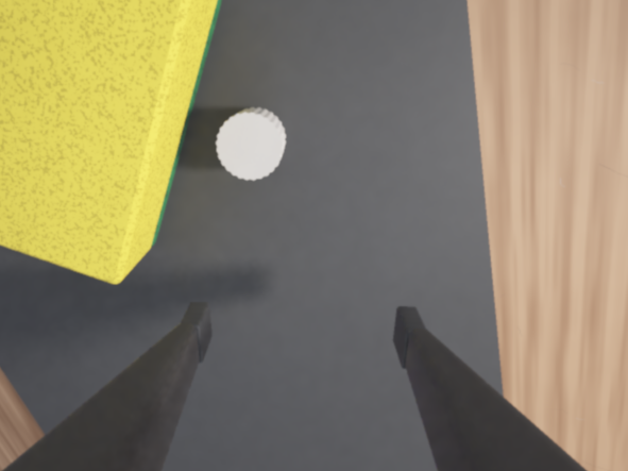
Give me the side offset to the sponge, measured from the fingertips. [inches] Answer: left: 2.9 inches
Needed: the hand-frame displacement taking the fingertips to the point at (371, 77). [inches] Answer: right: 1.0 inches, up: 3.2 inches and forward: 1.8 inches
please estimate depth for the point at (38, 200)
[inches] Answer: 5.5 inches
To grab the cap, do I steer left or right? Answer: left
